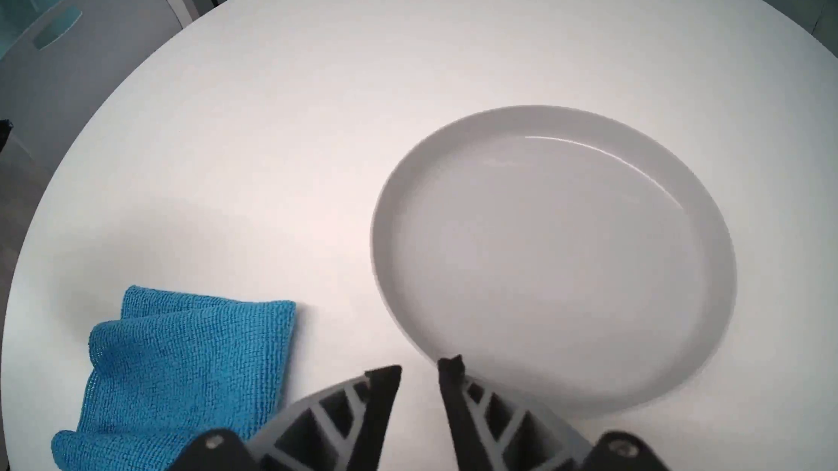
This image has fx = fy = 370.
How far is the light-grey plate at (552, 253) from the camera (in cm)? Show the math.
Actual size ≈ 18.6 cm
Edge pixels: (374, 211), (734, 302)
Apparent size = √((734 - 374)² + (302 - 211)²) = 371 px
Distance = focal length · actual size / apparent size = 370 · 18.6 / 371 = 18.5 cm
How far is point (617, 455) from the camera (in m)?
0.068
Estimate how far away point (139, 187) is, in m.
0.258
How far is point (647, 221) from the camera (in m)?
0.196
